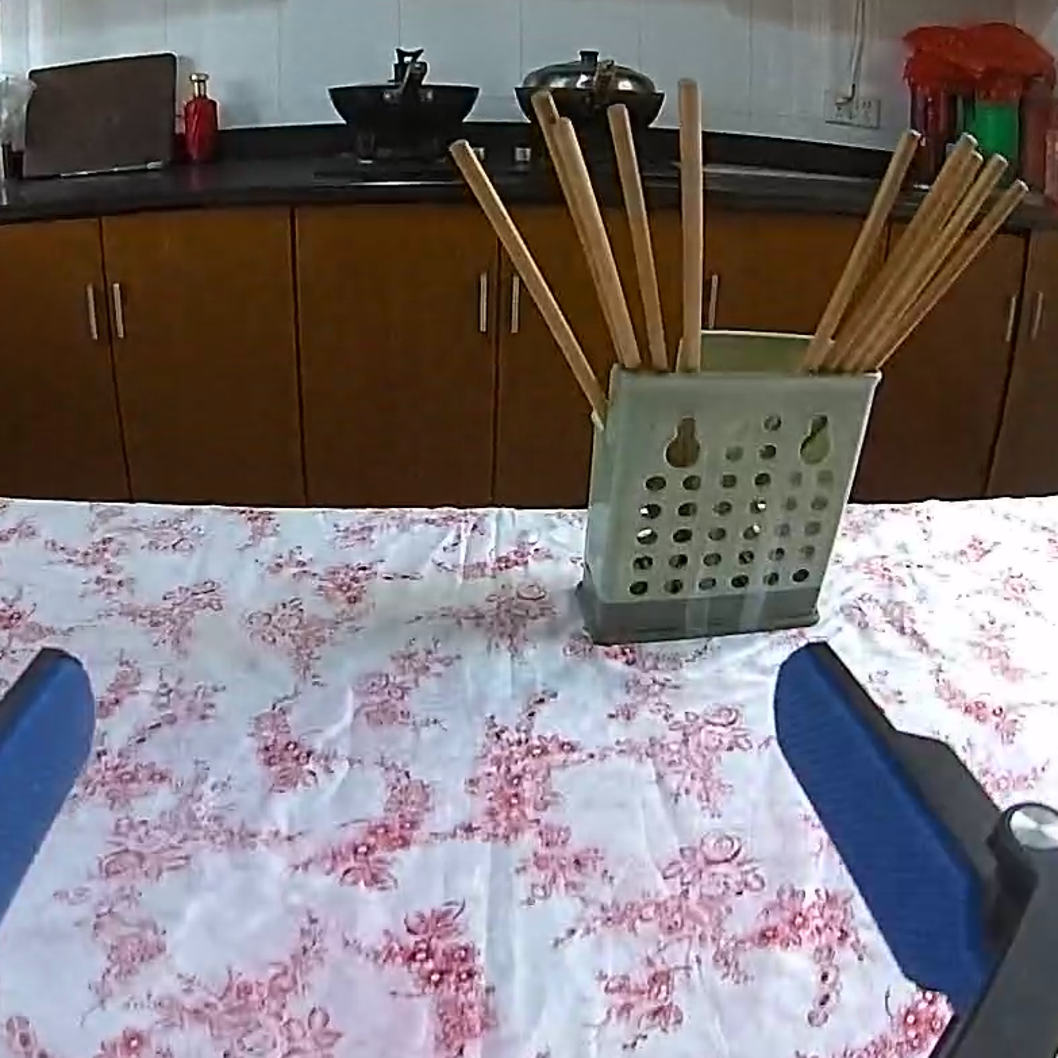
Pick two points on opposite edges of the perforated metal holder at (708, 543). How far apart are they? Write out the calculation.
True span ≈ 14.9 cm
Edges: (712, 636), (743, 333)
Span in pixels = √((743 - 712)² + (636 - 333)²) = 305 px
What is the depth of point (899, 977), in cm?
19.2
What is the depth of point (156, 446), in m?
1.554
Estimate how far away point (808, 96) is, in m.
1.810
